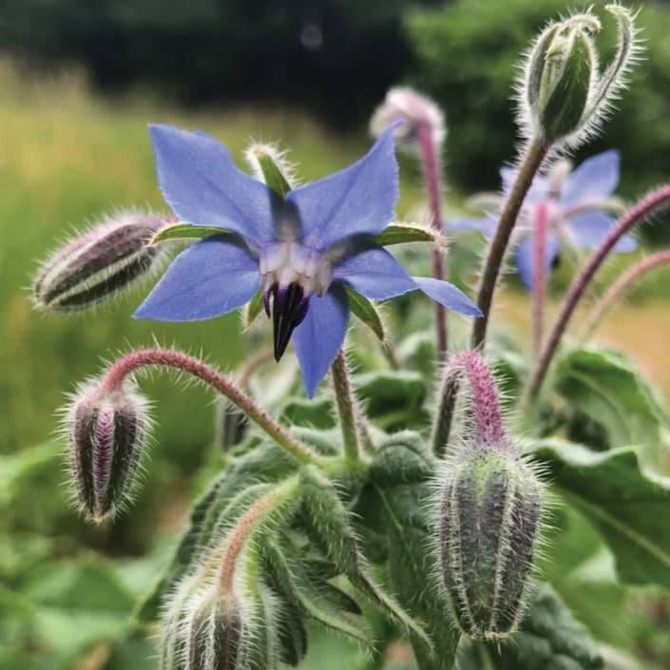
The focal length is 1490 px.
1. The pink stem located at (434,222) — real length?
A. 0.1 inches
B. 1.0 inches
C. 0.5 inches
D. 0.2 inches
B
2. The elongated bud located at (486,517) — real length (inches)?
0.8 inches
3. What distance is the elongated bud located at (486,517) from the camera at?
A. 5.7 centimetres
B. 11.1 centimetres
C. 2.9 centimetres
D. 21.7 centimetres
B
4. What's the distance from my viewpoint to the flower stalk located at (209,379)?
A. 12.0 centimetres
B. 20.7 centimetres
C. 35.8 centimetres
A
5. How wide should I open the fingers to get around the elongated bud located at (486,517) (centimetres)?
0.7 centimetres
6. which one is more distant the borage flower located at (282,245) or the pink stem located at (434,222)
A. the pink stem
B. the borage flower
A
